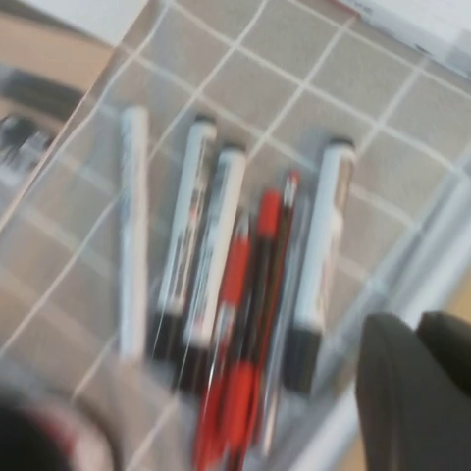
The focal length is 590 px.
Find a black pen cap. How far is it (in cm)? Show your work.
Pixel: (301, 340)
Endpoints: (292, 391), (305, 329)
Span in pixels = sqrt((305 - 292)^2 + (391 - 329)^2) = 63 px
True span: about 3.2 cm
Distance = focal length * true span / span in pixels = 590 * 3.2 / 63 = 30.0 cm
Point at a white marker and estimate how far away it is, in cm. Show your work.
Pixel: (133, 123)
Endpoints: (133, 107), (133, 359)
Span in pixels = 359 - 107 = 252 px
True span: about 14.0 cm
Distance = focal length * true span / span in pixels = 590 * 14.0 / 252 = 32.8 cm
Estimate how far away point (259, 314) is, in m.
0.308
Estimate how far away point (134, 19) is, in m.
0.360
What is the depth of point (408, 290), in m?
0.300
